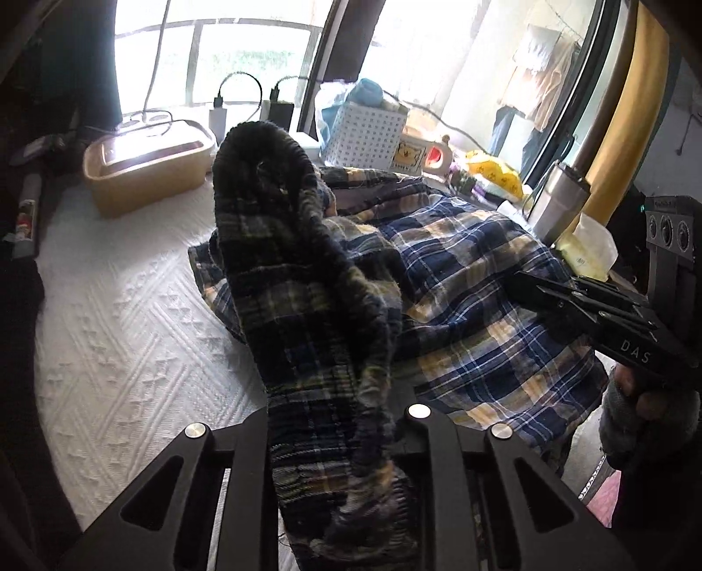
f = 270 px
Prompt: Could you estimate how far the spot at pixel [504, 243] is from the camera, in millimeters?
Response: Measured from the camera, the spot at pixel [504, 243] is 160 mm away.

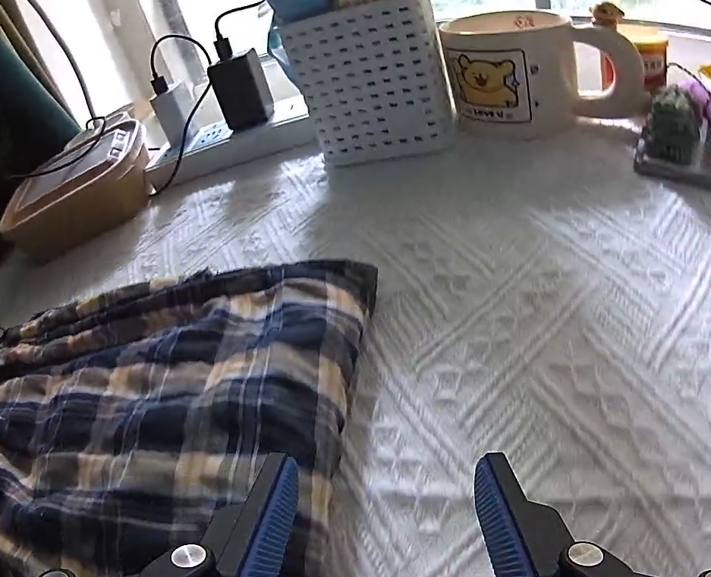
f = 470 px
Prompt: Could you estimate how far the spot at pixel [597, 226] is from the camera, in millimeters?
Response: Measured from the camera, the spot at pixel [597, 226] is 212 mm away.

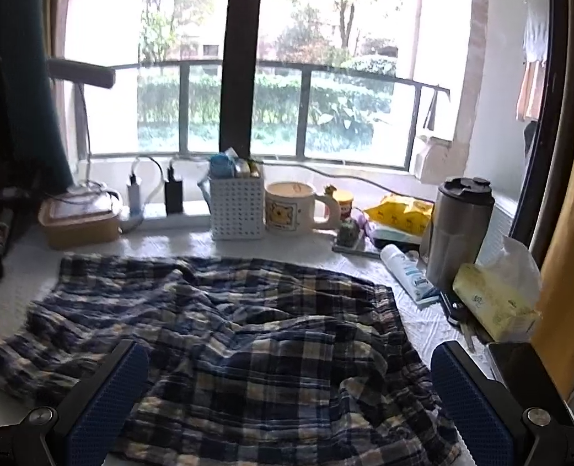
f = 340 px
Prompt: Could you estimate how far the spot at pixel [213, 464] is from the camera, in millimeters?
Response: Measured from the camera, the spot at pixel [213, 464] is 215 mm away.

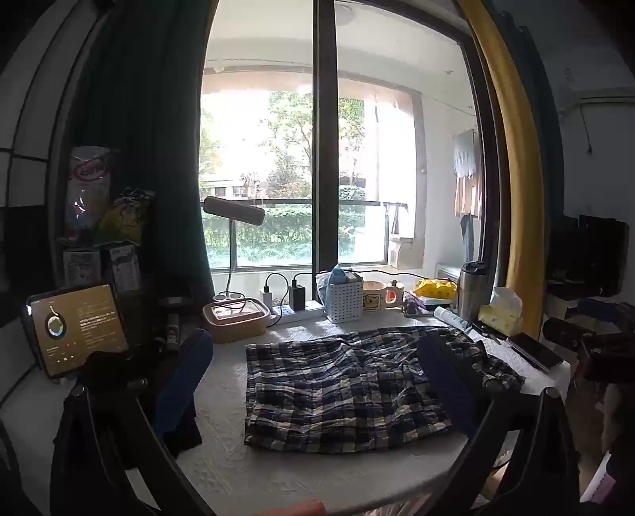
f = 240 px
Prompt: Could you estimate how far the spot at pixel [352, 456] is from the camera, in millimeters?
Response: Measured from the camera, the spot at pixel [352, 456] is 246 mm away.

